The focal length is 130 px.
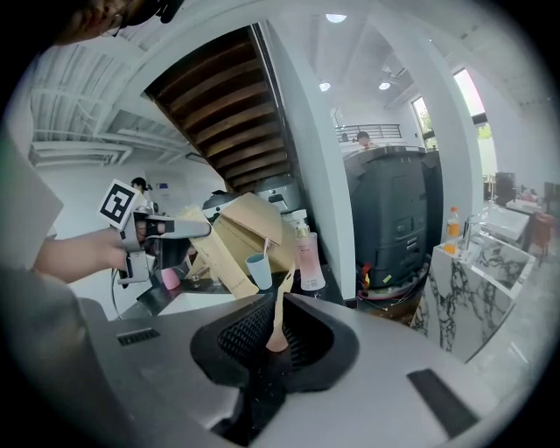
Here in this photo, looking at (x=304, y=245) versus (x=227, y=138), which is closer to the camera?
(x=304, y=245)

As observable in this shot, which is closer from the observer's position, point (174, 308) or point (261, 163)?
point (174, 308)

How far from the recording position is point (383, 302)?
73.0cm

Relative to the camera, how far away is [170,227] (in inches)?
6.76

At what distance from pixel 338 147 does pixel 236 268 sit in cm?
69.7

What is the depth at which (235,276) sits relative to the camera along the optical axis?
0.227m

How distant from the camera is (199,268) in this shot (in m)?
0.625

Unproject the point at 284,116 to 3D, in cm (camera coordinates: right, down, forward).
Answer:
(5.6, -154.4, 155.3)

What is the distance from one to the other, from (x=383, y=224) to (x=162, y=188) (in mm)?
3379

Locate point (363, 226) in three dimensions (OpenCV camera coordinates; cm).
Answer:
(54.8, 0.3, 79.1)

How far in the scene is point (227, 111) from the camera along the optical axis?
124.2 cm

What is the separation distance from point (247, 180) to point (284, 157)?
0.824m

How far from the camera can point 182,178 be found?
2540mm

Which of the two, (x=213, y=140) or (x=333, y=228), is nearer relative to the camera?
(x=333, y=228)

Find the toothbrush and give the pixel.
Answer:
(278,308)

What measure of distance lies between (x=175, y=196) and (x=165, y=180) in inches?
15.57

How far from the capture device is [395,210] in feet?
2.130

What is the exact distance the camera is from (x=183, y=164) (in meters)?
2.400
